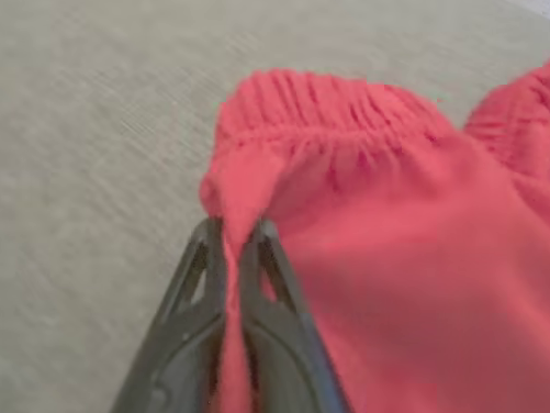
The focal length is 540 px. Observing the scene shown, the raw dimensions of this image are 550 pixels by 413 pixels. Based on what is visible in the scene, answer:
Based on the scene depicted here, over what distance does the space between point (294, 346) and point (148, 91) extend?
12.4cm

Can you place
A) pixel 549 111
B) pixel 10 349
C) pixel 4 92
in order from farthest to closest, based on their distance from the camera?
1. pixel 4 92
2. pixel 549 111
3. pixel 10 349

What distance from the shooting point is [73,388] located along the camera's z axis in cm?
11.3

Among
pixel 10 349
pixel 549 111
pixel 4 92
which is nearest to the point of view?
pixel 10 349

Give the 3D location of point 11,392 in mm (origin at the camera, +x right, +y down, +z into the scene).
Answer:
(-56, 40, 112)

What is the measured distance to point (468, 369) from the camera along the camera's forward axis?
0.335 feet

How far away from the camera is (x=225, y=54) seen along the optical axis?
19.1 centimetres

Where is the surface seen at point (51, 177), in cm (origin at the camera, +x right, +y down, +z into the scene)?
(-6.4, -0.8, 14.9)

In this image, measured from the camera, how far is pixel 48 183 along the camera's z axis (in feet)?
0.484

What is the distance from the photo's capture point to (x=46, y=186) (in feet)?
0.482

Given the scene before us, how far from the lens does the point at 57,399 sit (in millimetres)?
111

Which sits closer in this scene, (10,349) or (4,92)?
(10,349)

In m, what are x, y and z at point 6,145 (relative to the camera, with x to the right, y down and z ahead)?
(-0.081, -0.018, 0.157)

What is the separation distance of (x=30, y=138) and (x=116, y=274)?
0.059m

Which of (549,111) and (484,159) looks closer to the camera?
(484,159)

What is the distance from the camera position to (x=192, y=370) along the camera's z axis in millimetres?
70

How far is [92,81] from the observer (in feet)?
0.583

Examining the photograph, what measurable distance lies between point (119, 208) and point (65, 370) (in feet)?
0.149

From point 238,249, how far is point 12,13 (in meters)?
0.172

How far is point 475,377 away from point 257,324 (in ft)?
0.157

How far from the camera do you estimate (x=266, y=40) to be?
0.199m

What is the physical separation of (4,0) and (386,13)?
0.158 m
